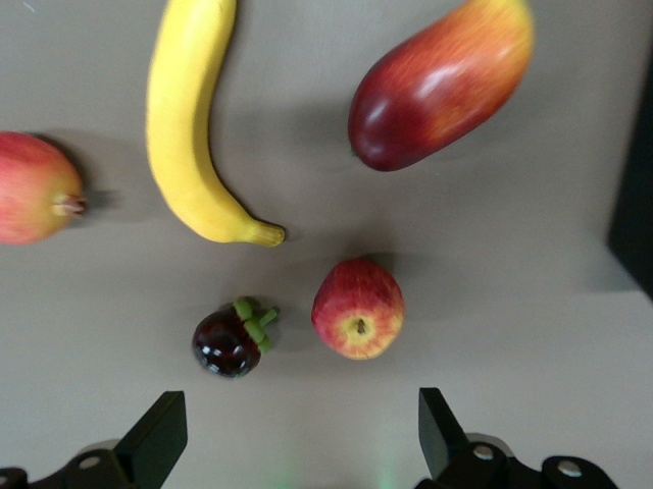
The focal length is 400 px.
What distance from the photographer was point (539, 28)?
24.4cm

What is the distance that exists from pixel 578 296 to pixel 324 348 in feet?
0.758

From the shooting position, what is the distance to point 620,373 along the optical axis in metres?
0.377

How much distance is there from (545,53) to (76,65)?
1.038 ft

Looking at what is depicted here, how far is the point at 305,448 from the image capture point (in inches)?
18.37

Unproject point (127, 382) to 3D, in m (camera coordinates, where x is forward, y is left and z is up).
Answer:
(0.432, 0.223, -0.147)

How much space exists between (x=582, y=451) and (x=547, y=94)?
395 mm

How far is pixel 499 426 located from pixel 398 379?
0.430ft

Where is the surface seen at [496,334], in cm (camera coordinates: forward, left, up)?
(36.4, -15.4, -7.9)

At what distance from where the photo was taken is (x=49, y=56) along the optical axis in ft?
0.893

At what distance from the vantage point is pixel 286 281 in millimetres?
351

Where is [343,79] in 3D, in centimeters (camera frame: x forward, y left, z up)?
(26.7, -0.9, 11.5)

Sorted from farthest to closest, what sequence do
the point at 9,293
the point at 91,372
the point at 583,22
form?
the point at 91,372
the point at 9,293
the point at 583,22

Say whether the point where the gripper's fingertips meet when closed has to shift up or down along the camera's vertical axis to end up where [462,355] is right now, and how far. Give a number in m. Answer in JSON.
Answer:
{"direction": "down", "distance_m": 0.040}

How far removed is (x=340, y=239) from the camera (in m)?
0.327

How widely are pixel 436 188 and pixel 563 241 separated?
0.114 m

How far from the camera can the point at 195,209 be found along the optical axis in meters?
0.285

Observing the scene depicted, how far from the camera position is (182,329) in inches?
15.28

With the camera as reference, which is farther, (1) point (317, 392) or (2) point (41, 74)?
(1) point (317, 392)

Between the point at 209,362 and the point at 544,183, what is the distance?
30.1 cm

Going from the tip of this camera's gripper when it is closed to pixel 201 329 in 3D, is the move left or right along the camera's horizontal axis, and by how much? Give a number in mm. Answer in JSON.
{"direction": "left", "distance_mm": 99}

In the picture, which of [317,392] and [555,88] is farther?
[317,392]

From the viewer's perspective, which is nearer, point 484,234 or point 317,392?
point 484,234

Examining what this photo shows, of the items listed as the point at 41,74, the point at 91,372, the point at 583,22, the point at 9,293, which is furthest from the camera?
the point at 91,372

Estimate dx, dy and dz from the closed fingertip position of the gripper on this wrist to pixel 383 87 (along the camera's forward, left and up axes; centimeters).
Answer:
(5.5, -4.0, 15.2)

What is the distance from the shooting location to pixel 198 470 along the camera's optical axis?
1.653 feet

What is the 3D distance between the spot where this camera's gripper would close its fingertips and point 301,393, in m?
0.273
